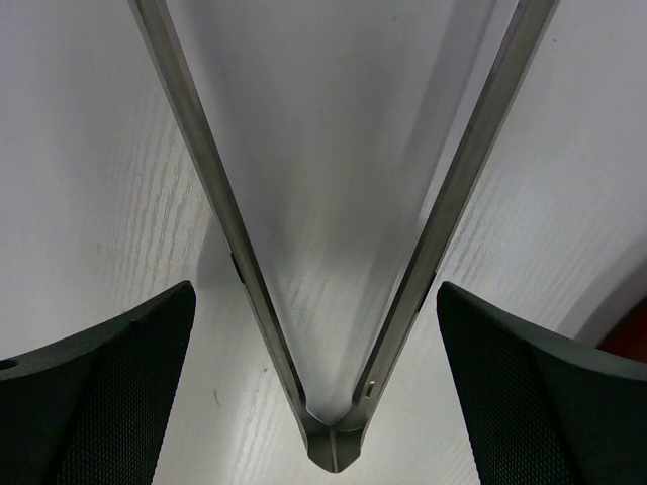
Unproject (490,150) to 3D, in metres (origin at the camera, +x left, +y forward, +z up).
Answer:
(-0.057, 0.136, 0.033)

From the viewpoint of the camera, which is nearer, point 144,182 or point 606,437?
point 606,437

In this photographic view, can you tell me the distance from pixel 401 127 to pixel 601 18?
0.220ft

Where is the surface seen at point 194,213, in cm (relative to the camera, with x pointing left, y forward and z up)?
(4.7, 14.3, 1.1)

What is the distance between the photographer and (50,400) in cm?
6.9

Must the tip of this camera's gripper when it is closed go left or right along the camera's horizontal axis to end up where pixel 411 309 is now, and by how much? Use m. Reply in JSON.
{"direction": "right", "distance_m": 0.039}

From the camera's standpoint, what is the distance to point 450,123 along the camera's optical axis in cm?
13.2

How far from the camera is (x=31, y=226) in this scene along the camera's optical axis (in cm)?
14.4

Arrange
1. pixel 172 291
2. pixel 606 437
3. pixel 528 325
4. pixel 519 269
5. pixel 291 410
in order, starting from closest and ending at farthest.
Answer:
pixel 606 437 < pixel 528 325 < pixel 172 291 < pixel 519 269 < pixel 291 410

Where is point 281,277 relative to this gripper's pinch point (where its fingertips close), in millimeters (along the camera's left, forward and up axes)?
(13, 6, 6)

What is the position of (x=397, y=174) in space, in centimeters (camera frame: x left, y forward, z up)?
(-2.6, 13.9, 2.5)

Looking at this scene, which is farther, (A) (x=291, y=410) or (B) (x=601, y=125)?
(A) (x=291, y=410)

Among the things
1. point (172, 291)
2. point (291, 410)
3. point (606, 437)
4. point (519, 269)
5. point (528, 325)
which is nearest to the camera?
point (606, 437)

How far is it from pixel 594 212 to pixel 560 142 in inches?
1.27

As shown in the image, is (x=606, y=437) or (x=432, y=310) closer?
(x=606, y=437)

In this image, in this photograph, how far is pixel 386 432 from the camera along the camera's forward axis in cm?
19.2

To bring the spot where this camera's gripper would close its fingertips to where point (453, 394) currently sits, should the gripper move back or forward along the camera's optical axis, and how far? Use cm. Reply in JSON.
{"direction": "forward", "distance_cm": 3.4}

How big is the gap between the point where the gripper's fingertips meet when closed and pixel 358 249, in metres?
0.023

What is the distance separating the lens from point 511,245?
15.1cm

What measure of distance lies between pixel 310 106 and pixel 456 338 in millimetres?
90

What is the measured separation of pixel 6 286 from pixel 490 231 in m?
0.189

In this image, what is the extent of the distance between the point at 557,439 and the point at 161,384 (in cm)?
10.2

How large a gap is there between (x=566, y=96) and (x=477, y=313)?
0.258ft

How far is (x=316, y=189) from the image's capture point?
0.141 m

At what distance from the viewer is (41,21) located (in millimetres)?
117

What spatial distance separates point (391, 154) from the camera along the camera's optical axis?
0.136m

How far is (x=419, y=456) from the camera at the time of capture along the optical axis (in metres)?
0.200
